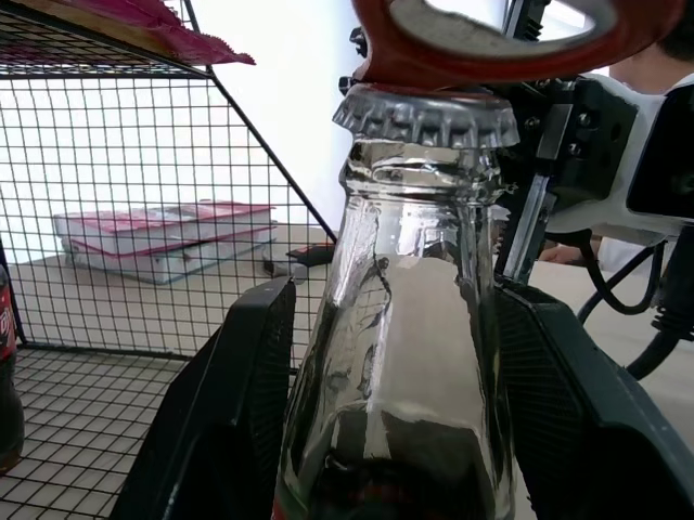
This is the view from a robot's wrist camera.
Seen from the camera, the crown cap seen at (x=425, y=115) lies at a depth of 68 millimetres.
Looking through the camera, the spot at pixel (x=167, y=207) is about 551 millimetres away.
Comparing the spot at pixel (x=125, y=404) and the spot at pixel (x=598, y=216), the more distant object is the spot at pixel (x=125, y=404).
The spot at pixel (x=452, y=151) has a depth from the camera of 71 millimetres.
Of the spot at pixel (x=365, y=254) and the spot at pixel (x=569, y=96), the camera is closer to the spot at pixel (x=365, y=254).
Going straight from the crown cap seen at (x=425, y=115) to the spot at pixel (x=125, y=404) covers 267 millimetres.
